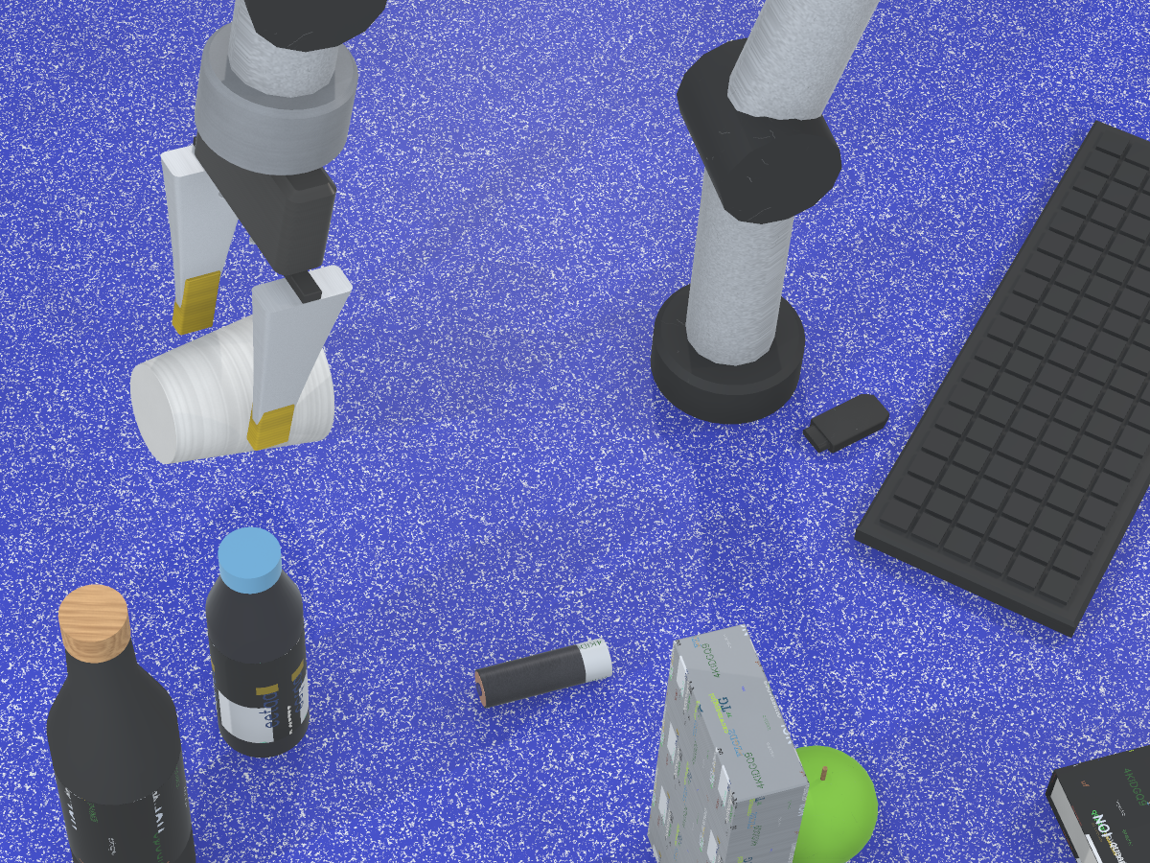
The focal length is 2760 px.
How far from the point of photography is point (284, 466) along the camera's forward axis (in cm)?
154.1

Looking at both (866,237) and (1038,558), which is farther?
(866,237)

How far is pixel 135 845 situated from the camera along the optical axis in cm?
131.1

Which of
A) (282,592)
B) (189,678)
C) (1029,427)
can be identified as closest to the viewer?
(282,592)

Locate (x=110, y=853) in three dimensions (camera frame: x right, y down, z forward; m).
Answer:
(-0.221, 0.201, 1.316)

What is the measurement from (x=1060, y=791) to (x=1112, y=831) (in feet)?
0.12

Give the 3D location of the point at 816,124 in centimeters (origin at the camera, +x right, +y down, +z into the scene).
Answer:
(12.3, -15.6, 140.6)

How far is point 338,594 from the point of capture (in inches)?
58.71

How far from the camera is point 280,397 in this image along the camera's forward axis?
4.633ft

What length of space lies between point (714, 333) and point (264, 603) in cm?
33.6

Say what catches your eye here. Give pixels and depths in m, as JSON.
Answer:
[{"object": "battery", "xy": [543, 672], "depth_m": 1.444}, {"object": "keyboard", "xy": [1041, 408], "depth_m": 1.569}]

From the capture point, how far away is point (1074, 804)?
4.605ft

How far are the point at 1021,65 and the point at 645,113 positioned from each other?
0.807 feet

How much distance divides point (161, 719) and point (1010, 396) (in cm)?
55.7

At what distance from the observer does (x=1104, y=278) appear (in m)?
1.63

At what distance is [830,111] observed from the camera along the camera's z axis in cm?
172.5

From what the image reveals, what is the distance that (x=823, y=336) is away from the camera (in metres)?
1.62

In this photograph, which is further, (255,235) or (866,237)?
(866,237)
